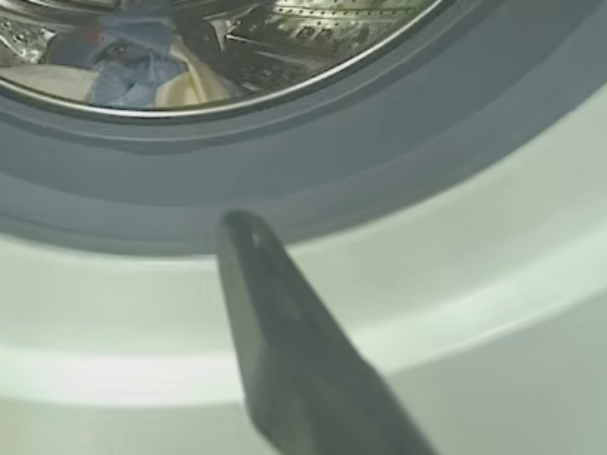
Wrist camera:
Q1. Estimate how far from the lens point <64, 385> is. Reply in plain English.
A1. The distance from the camera to point <64, 385> is 12.5 inches.

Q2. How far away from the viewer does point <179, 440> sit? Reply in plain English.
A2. Point <179, 440> is at a depth of 14.2 inches.

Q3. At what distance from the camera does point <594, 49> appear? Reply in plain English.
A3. Point <594, 49> sits 10.2 inches from the camera.

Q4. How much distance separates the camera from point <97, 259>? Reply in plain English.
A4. Along the camera's viewing axis, point <97, 259> is 11.1 inches out.

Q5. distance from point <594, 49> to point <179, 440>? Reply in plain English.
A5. The direct distance between point <594, 49> and point <179, 440> works out to 9.4 inches.

